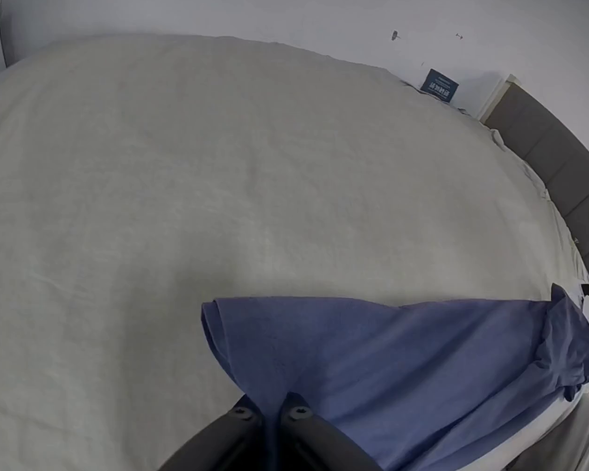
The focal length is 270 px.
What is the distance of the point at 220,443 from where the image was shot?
60mm

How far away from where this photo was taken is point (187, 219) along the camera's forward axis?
0.222 m

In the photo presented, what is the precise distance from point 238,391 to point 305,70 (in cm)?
68.9

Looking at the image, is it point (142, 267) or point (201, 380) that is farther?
point (142, 267)

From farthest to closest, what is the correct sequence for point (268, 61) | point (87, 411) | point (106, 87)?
point (268, 61), point (106, 87), point (87, 411)

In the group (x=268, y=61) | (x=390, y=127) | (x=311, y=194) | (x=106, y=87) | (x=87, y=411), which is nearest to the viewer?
(x=87, y=411)

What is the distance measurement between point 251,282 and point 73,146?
11.17 inches

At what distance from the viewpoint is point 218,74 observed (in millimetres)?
442

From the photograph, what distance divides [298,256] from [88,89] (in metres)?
0.468

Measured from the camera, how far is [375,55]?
0.925 m

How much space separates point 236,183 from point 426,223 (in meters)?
0.248

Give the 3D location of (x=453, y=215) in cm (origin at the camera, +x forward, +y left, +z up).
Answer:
(37.3, -25.0, 3.9)

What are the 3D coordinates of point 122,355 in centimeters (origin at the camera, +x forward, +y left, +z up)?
(14.1, 11.7, -7.8)

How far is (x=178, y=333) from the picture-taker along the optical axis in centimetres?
16.3

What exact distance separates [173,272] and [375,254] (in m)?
0.193

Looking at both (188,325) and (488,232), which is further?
(488,232)

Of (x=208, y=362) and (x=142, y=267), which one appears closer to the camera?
(x=208, y=362)

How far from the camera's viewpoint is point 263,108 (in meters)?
0.384

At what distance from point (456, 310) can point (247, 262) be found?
19.4 centimetres

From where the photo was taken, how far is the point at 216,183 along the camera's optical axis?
10.18 inches

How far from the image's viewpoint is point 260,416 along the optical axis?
80 mm

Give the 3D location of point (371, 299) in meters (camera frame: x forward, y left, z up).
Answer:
(0.229, -0.071, -0.056)

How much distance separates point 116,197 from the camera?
0.706ft
